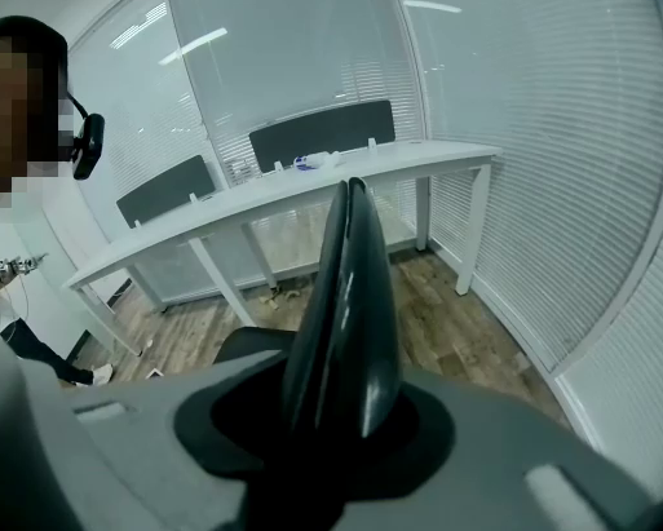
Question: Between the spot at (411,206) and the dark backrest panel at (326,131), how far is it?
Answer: Around 74.9 centimetres.

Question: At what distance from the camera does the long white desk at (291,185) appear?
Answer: The camera is 59.1 centimetres from the long white desk at (291,185).

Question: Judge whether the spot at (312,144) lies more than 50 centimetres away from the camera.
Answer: Yep.

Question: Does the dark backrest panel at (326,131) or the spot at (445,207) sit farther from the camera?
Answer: It would be the spot at (445,207).

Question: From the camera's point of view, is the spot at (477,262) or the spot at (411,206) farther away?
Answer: That's the spot at (411,206).

